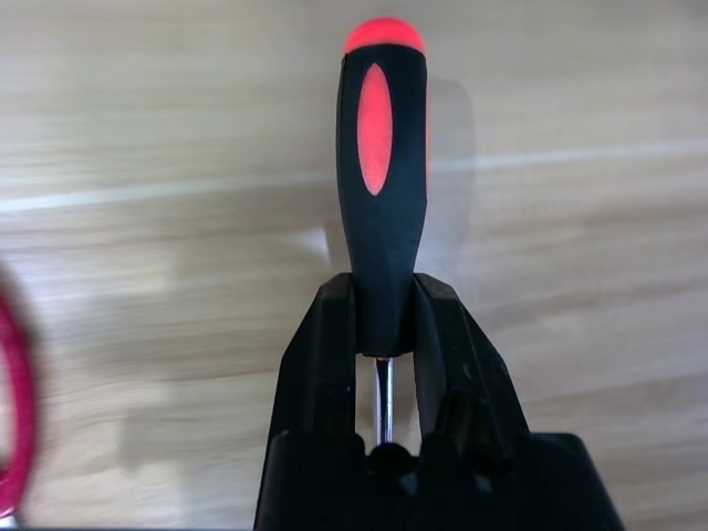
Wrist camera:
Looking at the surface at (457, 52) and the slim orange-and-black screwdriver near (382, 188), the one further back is the surface at (457, 52).
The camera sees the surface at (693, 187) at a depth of 6.1 inches.
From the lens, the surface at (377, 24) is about 4.2 inches away.
